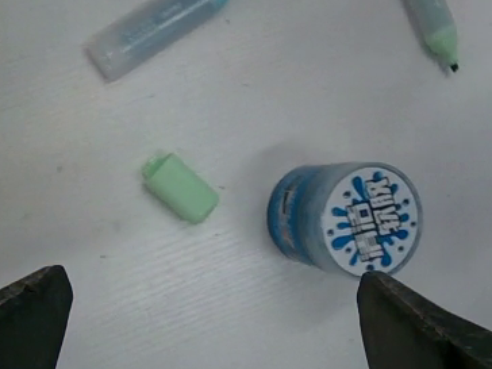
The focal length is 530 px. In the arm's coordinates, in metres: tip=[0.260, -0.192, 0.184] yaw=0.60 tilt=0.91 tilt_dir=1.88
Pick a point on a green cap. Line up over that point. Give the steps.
Green cap: at (169, 179)
Where the gripper would land: (122, 241)
Offset right in the picture ≈ 0.023 m
Offset up in the picture ≈ 0.036 m
Picture right, in the arm's axes = (cos(yaw), sin(yaw)) = (cos(0.60), sin(0.60)) = (0.825, 0.565)
Picture up, in the arm's axes = (-sin(yaw), cos(yaw)) = (-0.565, 0.825)
Move = offset right × picture right + offset up × picture up = 0.023 × (0.825, 0.565) + 0.036 × (-0.565, 0.825) = (-0.001, 0.043) m
New position = tip + move = (0.260, -0.192) + (-0.001, 0.043) = (0.259, -0.149) m
Distance to move = √((-0.001)² + 0.043²) = 0.043 m
Lined up to begin with (within 0.02 m)? 0.043 ≥ 0.02, so no
